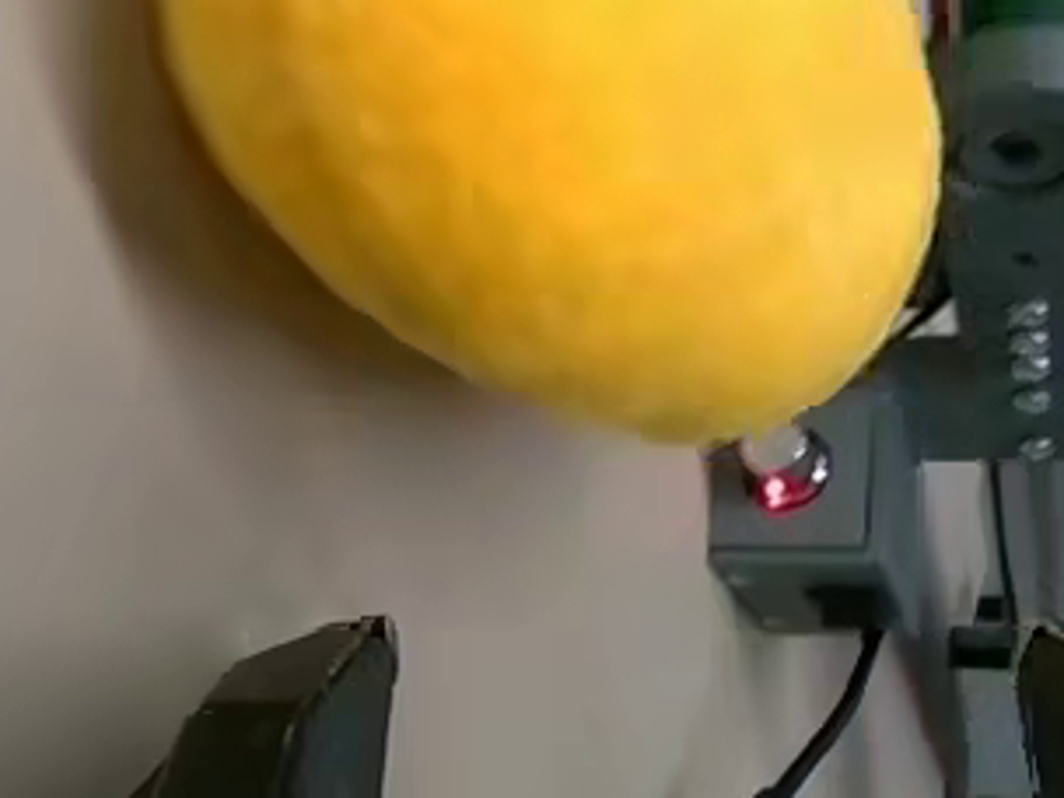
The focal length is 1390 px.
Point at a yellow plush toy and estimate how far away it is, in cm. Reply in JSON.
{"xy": [540, 33], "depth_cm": 9.1}
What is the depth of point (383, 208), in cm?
9.6
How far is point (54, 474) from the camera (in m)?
0.10
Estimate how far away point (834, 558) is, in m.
0.25
